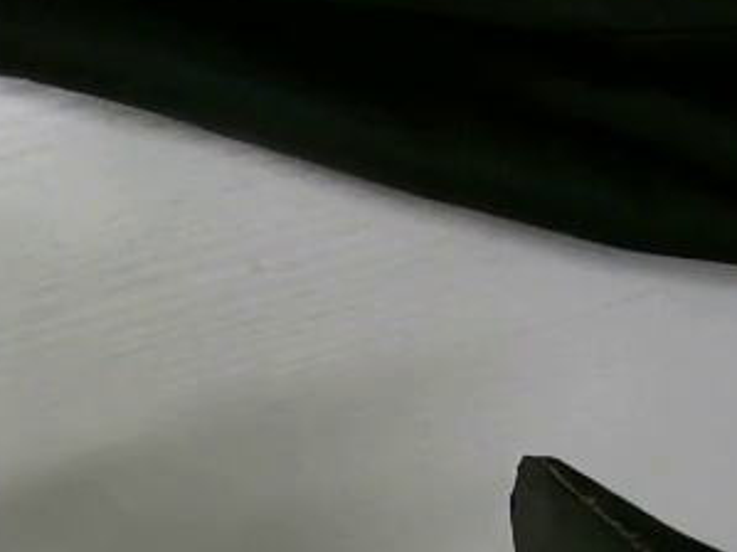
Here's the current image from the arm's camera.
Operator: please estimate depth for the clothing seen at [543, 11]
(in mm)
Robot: 211 millimeters from the camera.
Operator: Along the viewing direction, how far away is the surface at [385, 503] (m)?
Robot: I'd say 0.274 meters.
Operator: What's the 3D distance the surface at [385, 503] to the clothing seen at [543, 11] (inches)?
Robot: 5.5 inches
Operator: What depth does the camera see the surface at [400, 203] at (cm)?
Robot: The surface at [400, 203] sits about 26.3 centimeters away.
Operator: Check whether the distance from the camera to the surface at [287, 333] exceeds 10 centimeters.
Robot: yep
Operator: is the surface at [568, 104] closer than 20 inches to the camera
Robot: yep
